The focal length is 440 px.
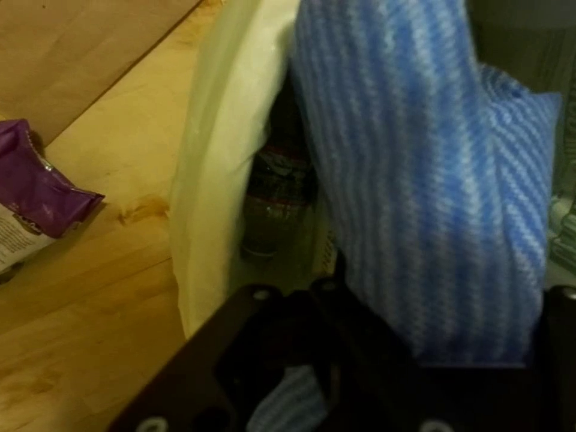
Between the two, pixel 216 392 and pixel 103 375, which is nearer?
pixel 216 392

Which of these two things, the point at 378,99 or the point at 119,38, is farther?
the point at 119,38

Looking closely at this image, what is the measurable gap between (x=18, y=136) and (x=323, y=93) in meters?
0.257

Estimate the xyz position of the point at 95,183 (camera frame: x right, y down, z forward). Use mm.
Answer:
(-145, -24, 347)

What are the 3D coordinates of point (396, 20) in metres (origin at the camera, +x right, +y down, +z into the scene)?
(0.026, -0.046, 0.102)

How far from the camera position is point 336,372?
10.0 centimetres

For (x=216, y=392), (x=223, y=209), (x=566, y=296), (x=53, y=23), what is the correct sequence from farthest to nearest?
(x=53, y=23)
(x=223, y=209)
(x=566, y=296)
(x=216, y=392)

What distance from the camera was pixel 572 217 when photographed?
0.659 feet

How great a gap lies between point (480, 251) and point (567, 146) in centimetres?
12.9

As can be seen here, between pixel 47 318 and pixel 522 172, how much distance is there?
1.276ft

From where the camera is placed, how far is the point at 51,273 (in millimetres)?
370

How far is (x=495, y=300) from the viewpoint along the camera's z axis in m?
0.102

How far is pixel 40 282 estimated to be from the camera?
371mm

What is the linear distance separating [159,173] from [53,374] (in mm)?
211

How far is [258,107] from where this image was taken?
0.441 feet

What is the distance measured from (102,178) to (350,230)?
10.93 inches

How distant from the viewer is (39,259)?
1.192ft

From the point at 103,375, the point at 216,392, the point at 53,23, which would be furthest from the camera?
the point at 103,375

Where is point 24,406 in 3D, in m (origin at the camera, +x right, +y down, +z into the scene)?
(-0.235, 0.171, 0.415)

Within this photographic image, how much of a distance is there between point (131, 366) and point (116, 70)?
0.870ft

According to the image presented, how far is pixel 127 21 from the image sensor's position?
0.305m

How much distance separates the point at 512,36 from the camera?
19.3cm
